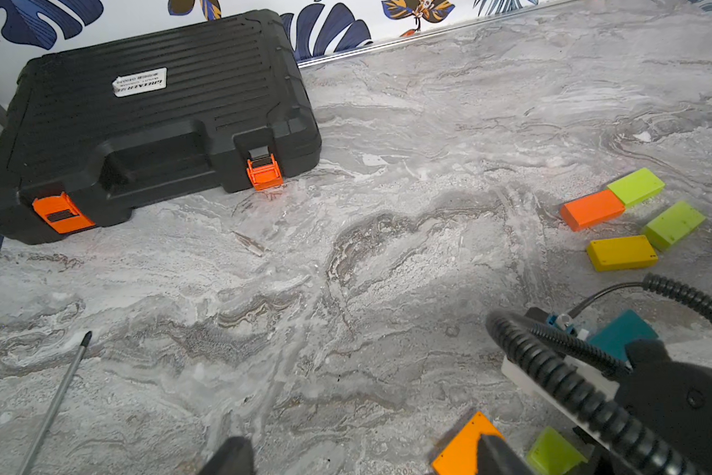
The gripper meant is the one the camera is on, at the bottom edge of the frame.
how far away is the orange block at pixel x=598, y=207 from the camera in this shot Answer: Looks like 0.413 m.
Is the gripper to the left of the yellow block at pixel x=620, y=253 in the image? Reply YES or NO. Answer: YES
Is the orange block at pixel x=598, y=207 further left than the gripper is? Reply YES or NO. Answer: NO
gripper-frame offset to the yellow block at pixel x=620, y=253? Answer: In gripper coordinates, the offset from the fingertips to the yellow block at pixel x=620, y=253 is 0.264 m right, 0.089 m down and 0.275 m forward.
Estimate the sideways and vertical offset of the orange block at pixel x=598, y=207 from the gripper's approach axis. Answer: It's 0.262 m right and 0.060 m down in the gripper's frame.
